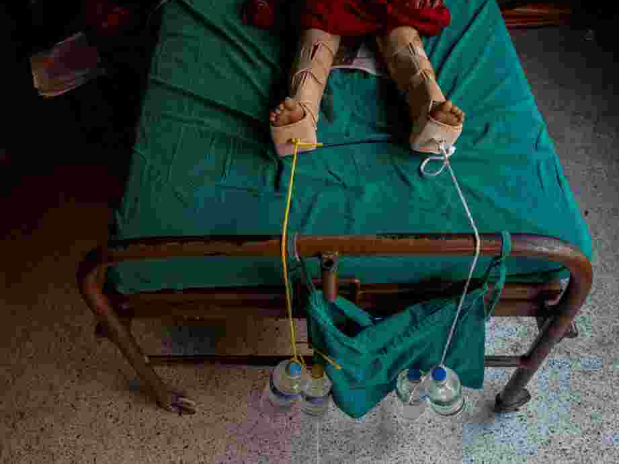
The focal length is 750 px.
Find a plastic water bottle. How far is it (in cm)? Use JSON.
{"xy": [316, 393], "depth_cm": 147.2}
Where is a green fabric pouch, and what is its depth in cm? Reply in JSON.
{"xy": [400, 339], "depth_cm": 132.1}
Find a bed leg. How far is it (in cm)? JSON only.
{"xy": [126, 339], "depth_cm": 136.5}
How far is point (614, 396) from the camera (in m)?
1.655
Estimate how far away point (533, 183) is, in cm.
141.3
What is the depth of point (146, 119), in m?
1.541
